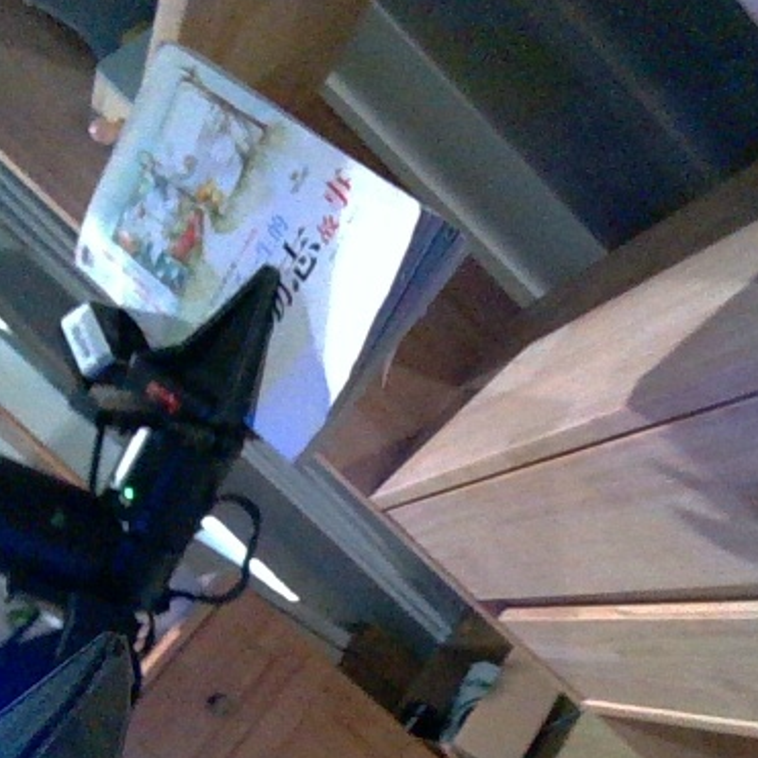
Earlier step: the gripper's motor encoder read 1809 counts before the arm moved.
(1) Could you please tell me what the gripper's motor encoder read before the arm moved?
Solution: The gripper's motor encoder read 1809 counts.
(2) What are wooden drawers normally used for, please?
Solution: They are normally used for storing things.
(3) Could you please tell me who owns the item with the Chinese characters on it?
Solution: The photo can't show that.
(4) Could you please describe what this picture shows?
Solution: A tilted view shows a black gripper in front of an illustrated book with Chinese writing on its cover, with wooden furniture around it.
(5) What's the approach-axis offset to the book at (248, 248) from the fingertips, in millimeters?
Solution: Approximately 324 millimeters
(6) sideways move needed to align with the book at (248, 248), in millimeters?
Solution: Left 78 millimeters
